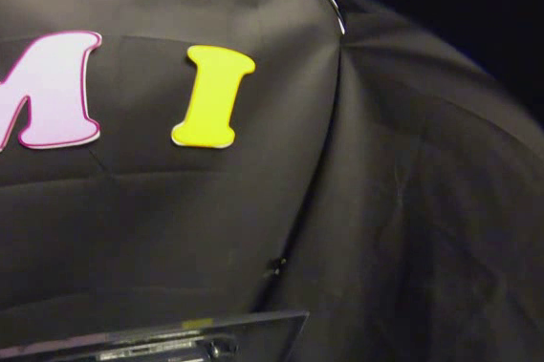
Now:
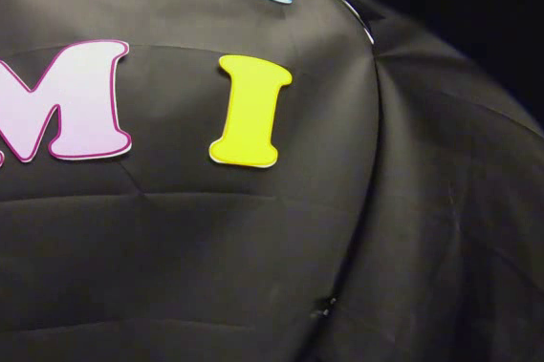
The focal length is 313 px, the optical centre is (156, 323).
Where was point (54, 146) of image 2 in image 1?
[25, 136]
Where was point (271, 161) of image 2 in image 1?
[228, 142]
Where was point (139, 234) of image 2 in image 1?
[106, 213]
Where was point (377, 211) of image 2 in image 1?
[325, 184]
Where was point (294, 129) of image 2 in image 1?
[253, 112]
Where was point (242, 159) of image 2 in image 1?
[202, 140]
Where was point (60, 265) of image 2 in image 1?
[33, 246]
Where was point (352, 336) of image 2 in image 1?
[302, 294]
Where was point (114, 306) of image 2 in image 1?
[85, 279]
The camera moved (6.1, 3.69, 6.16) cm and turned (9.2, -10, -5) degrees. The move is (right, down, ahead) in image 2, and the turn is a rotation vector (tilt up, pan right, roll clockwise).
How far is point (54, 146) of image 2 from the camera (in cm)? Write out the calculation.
Match in image 1: (25, 136)
Lens distortion: too large to triangulate
Depth by eye ≈ 47.2 cm
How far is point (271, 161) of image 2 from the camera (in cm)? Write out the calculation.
Match in image 1: (228, 142)
Lens distortion: too large to triangulate
Depth by eye ≈ 53.9 cm
